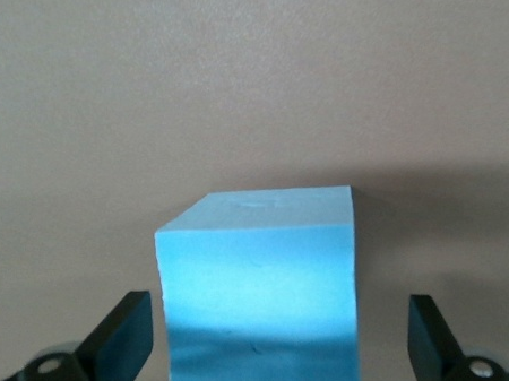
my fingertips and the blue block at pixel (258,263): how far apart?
about 46 mm

